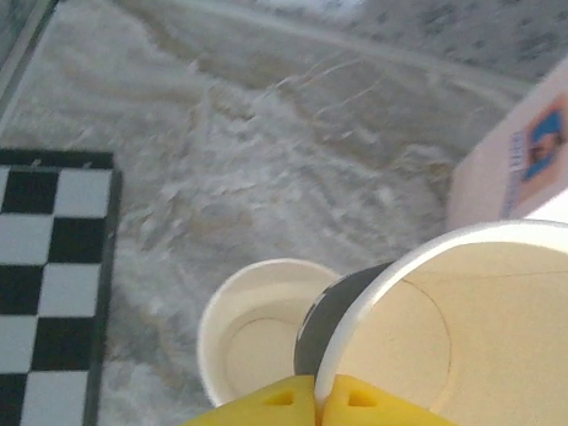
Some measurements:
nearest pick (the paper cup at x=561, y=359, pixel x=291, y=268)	the paper cup at x=561, y=359
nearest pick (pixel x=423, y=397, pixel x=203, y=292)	pixel x=423, y=397
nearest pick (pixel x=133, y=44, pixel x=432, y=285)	pixel x=432, y=285
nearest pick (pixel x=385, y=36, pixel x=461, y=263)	pixel x=461, y=263
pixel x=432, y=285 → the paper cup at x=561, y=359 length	41 mm
